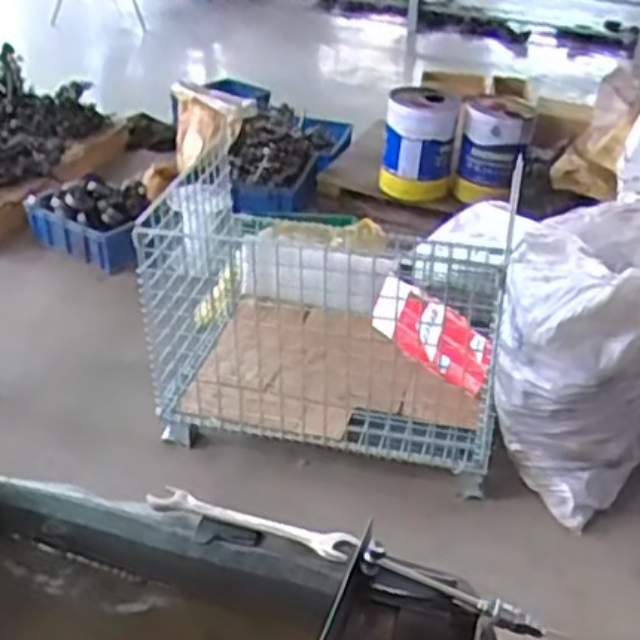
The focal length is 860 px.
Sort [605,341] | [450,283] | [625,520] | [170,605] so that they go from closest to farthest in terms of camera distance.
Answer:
1. [170,605]
2. [605,341]
3. [625,520]
4. [450,283]

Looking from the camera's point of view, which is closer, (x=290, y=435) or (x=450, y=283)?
(x=290, y=435)

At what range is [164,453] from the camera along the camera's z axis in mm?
2262

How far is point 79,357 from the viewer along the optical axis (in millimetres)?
2237

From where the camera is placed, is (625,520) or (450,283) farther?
(450,283)

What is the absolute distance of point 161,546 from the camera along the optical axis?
88.0 centimetres

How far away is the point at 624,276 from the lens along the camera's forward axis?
5.095 feet

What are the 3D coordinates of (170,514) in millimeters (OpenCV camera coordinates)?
(-151, 196, 870)

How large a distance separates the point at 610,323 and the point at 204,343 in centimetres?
92.6

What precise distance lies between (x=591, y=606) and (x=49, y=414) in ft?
4.646

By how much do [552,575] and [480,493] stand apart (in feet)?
0.833

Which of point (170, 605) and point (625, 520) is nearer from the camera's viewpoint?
point (170, 605)

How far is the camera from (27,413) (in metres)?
2.247

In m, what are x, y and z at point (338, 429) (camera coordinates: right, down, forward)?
(0.045, 0.263, 2.055)

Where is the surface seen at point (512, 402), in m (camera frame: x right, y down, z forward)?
(0.441, 0.189, 1.940)

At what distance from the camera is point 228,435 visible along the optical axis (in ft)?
7.081

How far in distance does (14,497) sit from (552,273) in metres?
1.155

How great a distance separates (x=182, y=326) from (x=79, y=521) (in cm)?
111.9

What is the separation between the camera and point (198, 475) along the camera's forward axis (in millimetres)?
2284

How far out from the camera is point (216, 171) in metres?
2.587

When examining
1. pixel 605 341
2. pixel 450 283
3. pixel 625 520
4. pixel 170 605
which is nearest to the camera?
pixel 170 605

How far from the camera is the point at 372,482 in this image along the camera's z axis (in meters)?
2.222

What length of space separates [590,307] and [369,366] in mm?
560
